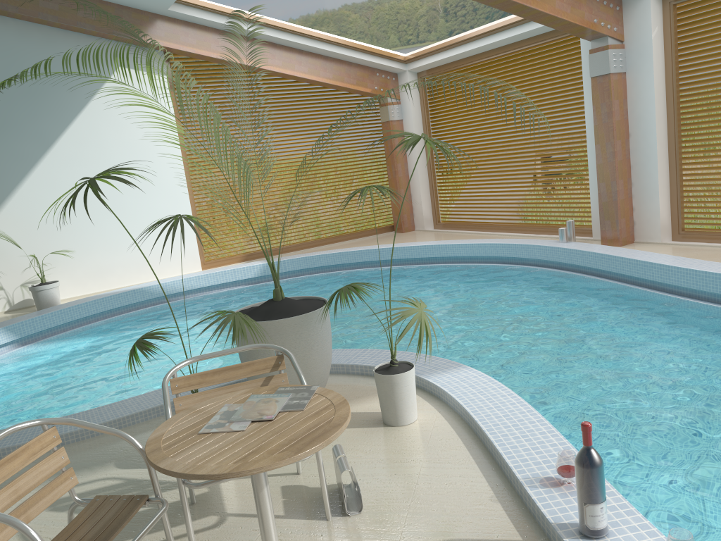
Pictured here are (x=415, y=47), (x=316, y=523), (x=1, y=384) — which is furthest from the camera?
(x=415, y=47)

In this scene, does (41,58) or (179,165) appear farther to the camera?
(179,165)

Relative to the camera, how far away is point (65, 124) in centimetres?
947

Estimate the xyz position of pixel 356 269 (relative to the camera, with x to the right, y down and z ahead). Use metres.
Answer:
(-0.06, -0.02, 10.48)

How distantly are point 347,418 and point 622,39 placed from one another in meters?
7.44

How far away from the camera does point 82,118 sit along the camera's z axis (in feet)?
31.4

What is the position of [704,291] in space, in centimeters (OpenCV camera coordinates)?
(342, 21, 620)

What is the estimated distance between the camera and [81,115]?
31.4 feet

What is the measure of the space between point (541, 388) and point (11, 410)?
4.63 m

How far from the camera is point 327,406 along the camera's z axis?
2.21m

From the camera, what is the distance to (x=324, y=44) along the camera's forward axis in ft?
35.5

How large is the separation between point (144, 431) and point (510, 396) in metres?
2.35

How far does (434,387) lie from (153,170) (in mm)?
7646

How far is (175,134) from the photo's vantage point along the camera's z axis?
10.3m

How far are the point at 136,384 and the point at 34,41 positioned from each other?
6124 mm

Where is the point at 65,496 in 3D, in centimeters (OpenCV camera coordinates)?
(-157, 121, 333)

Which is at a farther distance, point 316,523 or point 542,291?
point 542,291

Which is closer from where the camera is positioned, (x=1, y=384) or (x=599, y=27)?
(x=1, y=384)

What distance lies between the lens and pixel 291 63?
1089 centimetres

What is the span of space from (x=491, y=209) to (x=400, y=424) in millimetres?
14135

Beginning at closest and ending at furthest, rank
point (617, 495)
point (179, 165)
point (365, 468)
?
point (617, 495)
point (365, 468)
point (179, 165)

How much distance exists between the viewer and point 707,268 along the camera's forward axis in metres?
6.11

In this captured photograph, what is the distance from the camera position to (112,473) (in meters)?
3.54
